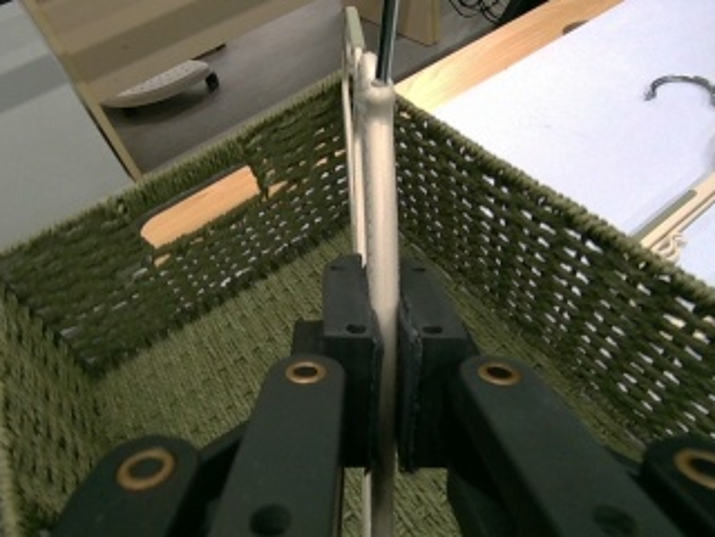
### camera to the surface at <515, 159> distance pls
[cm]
42.3 cm

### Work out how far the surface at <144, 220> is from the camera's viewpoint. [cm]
29.1 cm

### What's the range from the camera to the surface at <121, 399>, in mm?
319 mm

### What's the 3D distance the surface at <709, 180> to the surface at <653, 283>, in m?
0.226 m

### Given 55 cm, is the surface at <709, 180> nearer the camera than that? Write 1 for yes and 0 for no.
1

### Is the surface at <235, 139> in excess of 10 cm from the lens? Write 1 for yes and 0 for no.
1

